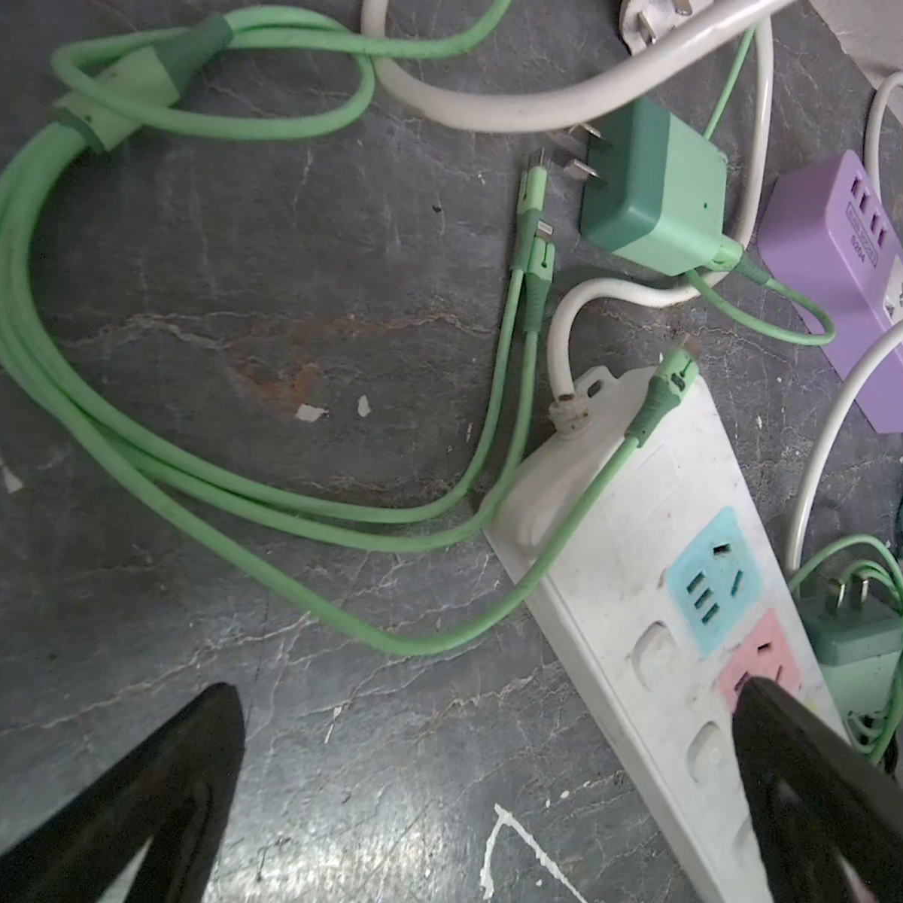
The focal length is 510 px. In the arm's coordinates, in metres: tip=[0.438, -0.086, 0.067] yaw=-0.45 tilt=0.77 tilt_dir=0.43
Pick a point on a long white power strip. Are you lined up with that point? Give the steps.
Long white power strip: pixel (664, 612)
Where the gripper would land if lowered vertically: (395, 652)
Error right in the picture ~ 0.077 m
Error up in the picture ~ 0.004 m
Picture right, in the arm's axes = (cos(yaw), sin(yaw)) = (cos(-0.45), sin(-0.45)) = (0.900, -0.435)
Picture up, in the arm's axes = (-sin(yaw), cos(yaw)) = (0.435, 0.900)
Move = error right * picture right + error up * picture up = 0.077 * (0.900, -0.435) + 0.004 * (0.435, 0.900) = (0.071, -0.030) m
New position = tip + move = (0.438, -0.086) + (0.071, -0.030) = (0.509, -0.116) m
Distance to move = sqrt(0.071**2 + (-0.030)**2) = 0.077 m
Lined up (within 0.02 m)? 0.077 >= 0.02, so no
